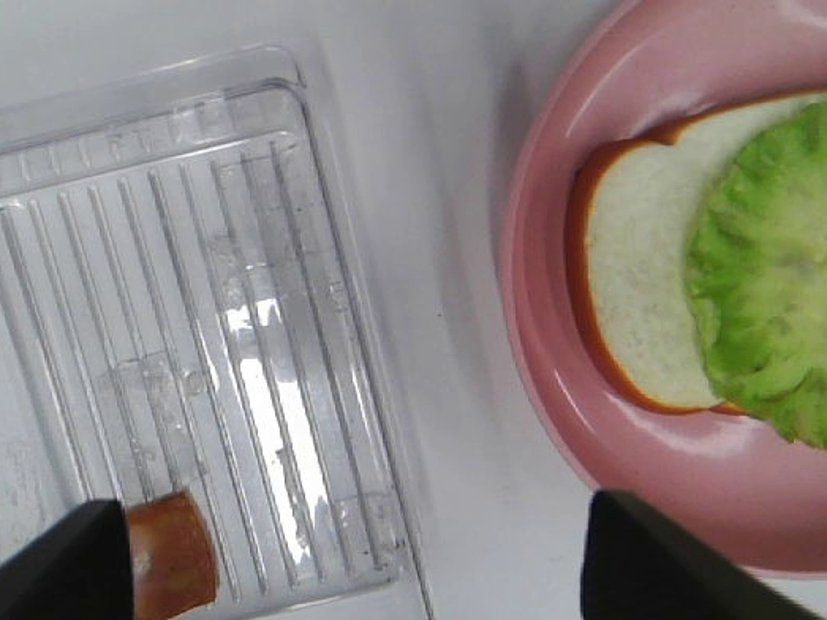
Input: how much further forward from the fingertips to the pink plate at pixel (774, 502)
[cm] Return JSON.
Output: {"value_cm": 14.2}
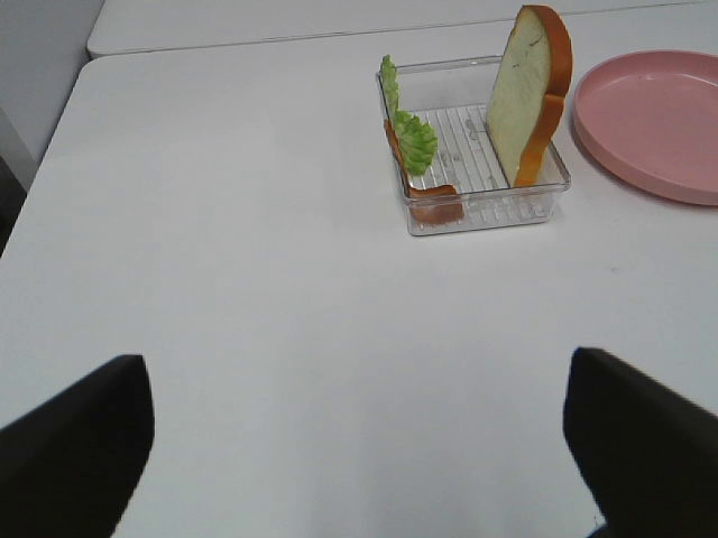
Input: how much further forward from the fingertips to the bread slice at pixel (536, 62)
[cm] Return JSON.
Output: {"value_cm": 35.3}
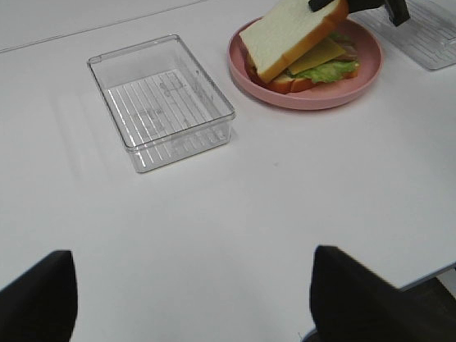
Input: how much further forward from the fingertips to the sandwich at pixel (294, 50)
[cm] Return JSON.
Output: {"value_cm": 42.5}
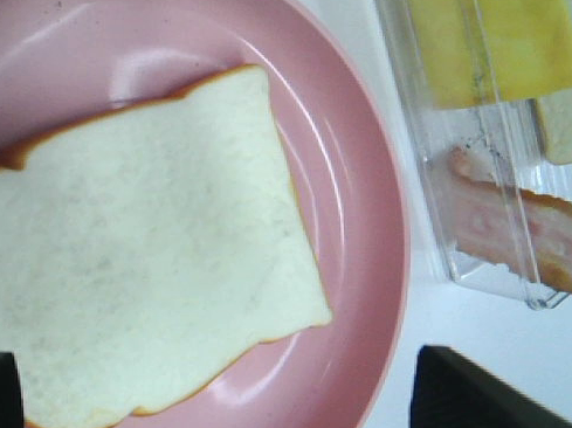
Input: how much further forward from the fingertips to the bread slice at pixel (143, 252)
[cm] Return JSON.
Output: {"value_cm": 7.4}
